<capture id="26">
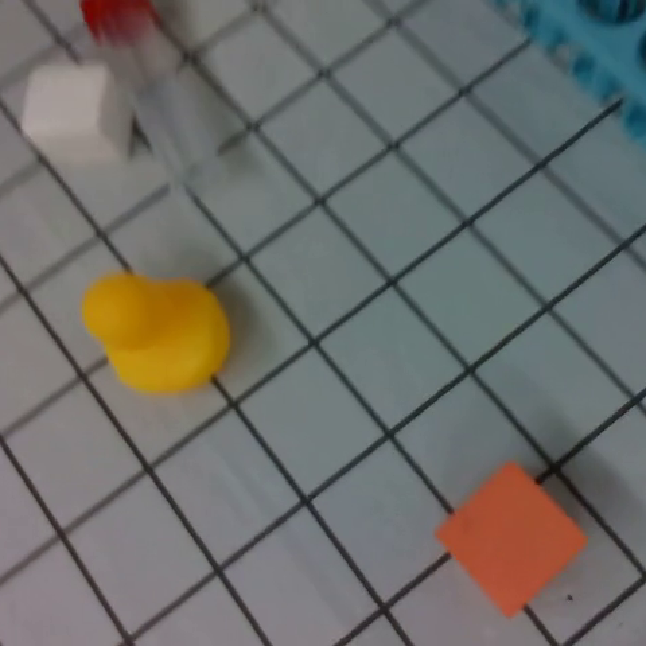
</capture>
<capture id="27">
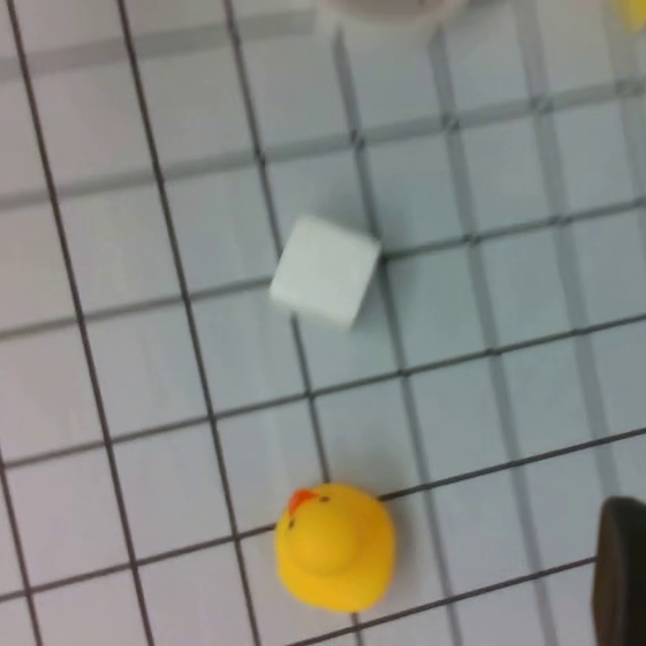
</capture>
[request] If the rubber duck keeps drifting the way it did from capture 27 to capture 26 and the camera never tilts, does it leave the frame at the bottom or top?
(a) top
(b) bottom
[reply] (a) top
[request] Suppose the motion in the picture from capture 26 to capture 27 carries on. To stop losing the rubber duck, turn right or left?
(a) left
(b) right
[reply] (b) right
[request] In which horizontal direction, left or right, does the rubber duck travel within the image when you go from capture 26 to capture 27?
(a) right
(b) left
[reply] (a) right
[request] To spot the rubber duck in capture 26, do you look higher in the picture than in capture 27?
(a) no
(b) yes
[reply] (b) yes
